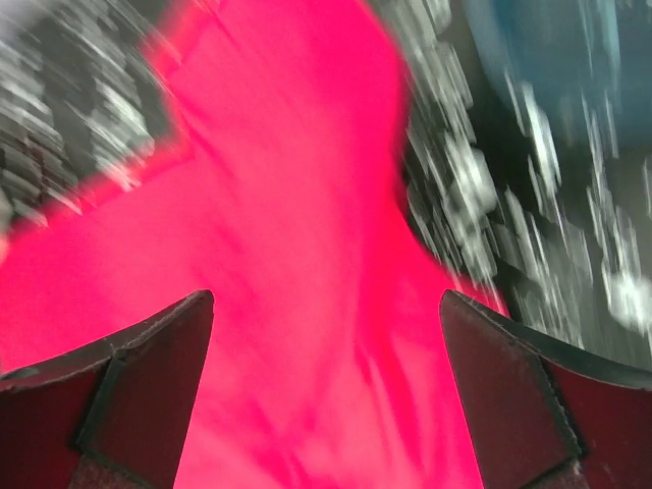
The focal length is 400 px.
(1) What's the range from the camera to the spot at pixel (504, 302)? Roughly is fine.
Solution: It's 0.30 m away.
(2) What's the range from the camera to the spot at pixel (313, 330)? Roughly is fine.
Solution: It's 0.35 m away.
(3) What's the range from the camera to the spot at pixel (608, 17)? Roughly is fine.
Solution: It's 0.25 m away.
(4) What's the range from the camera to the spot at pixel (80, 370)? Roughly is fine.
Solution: It's 0.08 m away.
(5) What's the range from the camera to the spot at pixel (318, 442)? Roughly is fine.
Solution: It's 0.36 m away.
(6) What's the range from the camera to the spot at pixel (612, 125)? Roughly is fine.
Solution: It's 0.26 m away.
